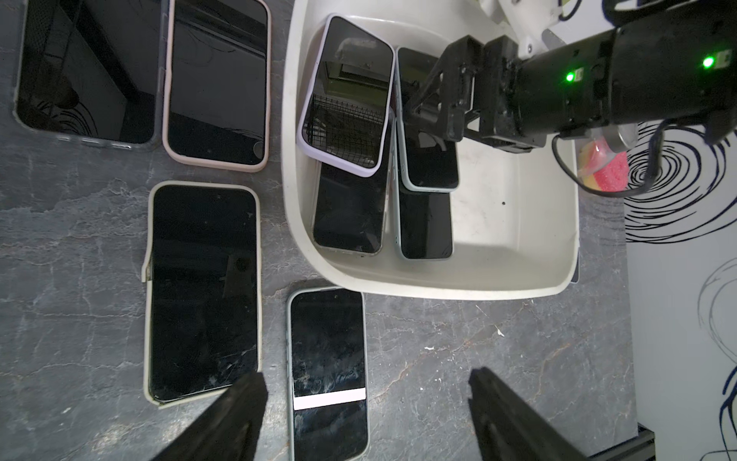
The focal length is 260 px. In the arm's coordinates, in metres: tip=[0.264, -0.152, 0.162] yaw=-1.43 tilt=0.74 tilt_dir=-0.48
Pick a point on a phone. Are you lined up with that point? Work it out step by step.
Phone: at (326, 327)
Spot straight below the gripper: (286, 313)
Error right in the picture ≈ 0.035 m
Error up in the picture ≈ -0.015 m
Picture right, in the arm's axes = (cos(yaw), sin(yaw)) = (cos(-1.43), sin(-1.43)) = (0.140, -0.990)
Picture up, in the arm's axes = (-sin(yaw), cos(yaw)) = (0.990, 0.140)
Move = error right * picture right + error up * picture up = 0.035 * (0.140, -0.990) + (-0.015) * (0.990, 0.140) = (-0.010, -0.037) m
New position = tip + move = (0.264, -0.152) + (-0.010, -0.037) = (0.254, -0.189) m
Length of the move = sqrt((-0.010)^2 + (-0.037)^2) = 0.038 m
Lined up (within 0.02 m)? 0.038 >= 0.02, so no
